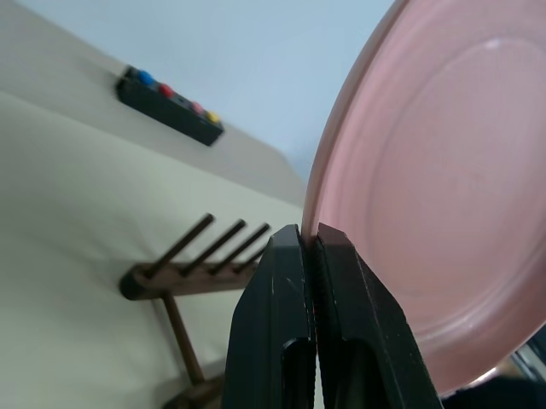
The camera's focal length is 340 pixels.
Prompt: Are the camera and the rack at (x=192, y=279) separated by more than 20 inches? (yes/no)
Response: No.

Prompt: Please report how much more distance separates the camera from point (x=90, y=72) than from point (x=415, y=248). Measure in inches. Round it.
Response: 11 inches.

Prompt: depth check: point (x=462, y=19) vs the pink plate at (x=444, y=195), which is farther
Response: The pink plate at (x=444, y=195).

Prompt: Report the depth value at point (x=387, y=313). Measure in inches. Round it.
Response: 3 inches.

